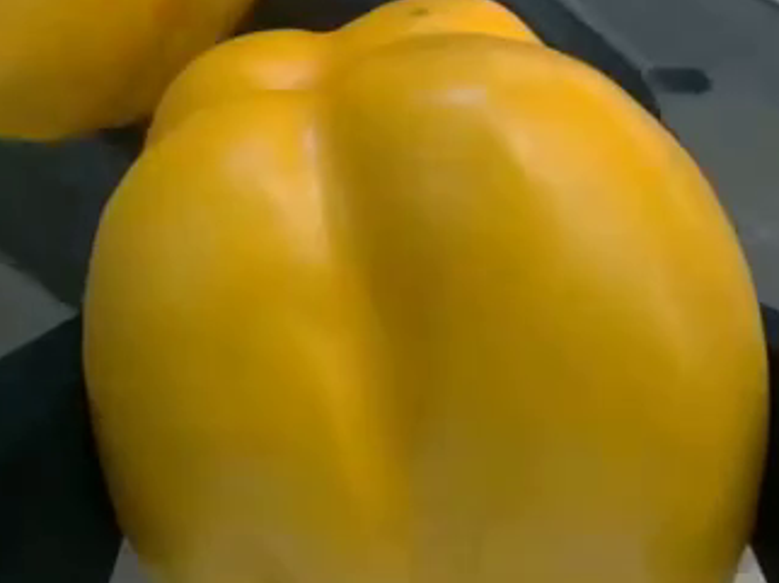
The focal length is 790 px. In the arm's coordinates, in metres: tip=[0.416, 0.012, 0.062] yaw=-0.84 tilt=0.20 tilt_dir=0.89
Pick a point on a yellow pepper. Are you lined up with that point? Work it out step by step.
Yellow pepper: pixel (426, 366)
Where the gripper would land: (443, 328)
Error right in the picture ≈ -0.004 m
Error up in the picture ≈ 0.009 m (as if seen from straight overhead; perspective puts the point's pixel below the landing spot)
Picture right, in the arm's axes = (cos(yaw), sin(yaw)) = (cos(-0.84), sin(-0.84)) = (0.667, -0.745)
Picture up, in the arm's axes = (-sin(yaw), cos(yaw)) = (0.745, 0.667)
Move = error right × picture right + error up × picture up = -0.004 × (0.667, -0.745) + 0.009 × (0.745, 0.667) = (0.004, 0.009) m
Goal = tip + move = (0.416, 0.012) + (0.004, 0.009) = (0.420, 0.021) m
Length of the move = √(0.004² + 0.009²) = 0.010 m
Lined up (within 0.02 m)? 0.010 < 0.02, so yes
